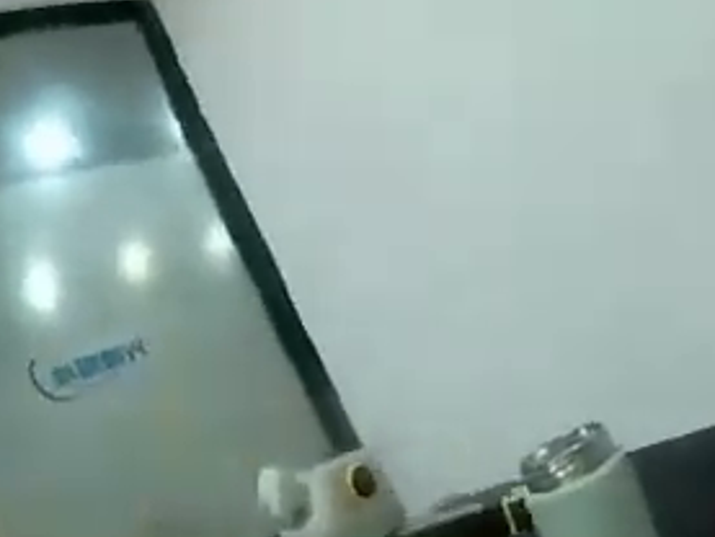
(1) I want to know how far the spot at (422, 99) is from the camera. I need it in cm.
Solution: approx. 81.4 centimeters
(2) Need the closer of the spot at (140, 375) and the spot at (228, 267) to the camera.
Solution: the spot at (140, 375)
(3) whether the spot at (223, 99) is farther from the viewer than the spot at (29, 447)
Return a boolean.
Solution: true
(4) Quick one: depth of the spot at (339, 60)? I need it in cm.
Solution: approx. 92.6 centimeters
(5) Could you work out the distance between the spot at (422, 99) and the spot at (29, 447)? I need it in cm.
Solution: approx. 90.1 centimeters
